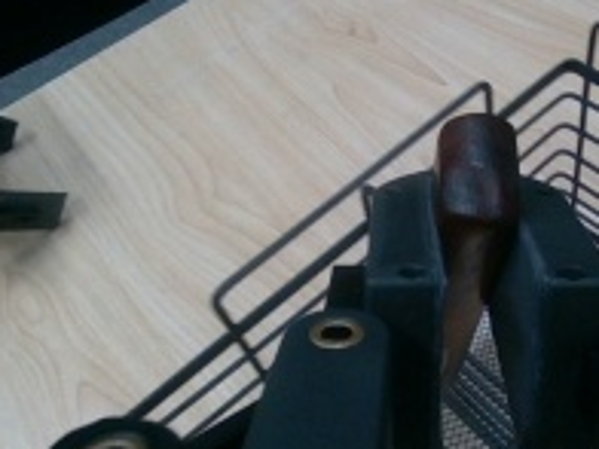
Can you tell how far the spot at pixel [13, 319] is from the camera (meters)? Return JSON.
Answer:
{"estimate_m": 0.402}
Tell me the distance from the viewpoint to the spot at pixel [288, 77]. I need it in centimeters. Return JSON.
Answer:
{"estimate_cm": 46.9}
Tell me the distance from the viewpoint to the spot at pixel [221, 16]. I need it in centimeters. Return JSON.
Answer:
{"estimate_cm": 53.5}
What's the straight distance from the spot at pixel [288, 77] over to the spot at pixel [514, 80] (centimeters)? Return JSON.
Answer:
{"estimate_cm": 15.6}
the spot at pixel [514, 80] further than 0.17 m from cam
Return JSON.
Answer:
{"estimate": true}
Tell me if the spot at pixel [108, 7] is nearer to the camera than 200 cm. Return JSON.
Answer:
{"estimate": true}
